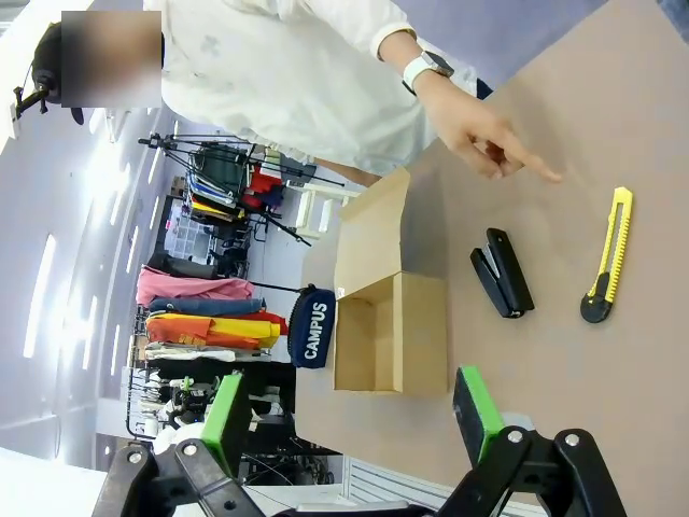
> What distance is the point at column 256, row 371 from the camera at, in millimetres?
It's about 2116 millimetres away.
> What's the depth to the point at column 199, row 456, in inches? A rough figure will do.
It's about 4 inches away.
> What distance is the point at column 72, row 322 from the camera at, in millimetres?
Estimated at 3647 millimetres.
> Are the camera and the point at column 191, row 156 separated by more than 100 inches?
yes
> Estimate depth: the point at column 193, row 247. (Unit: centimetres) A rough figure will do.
The point at column 193, row 247 sits about 660 centimetres away.
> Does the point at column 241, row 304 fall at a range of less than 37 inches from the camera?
no
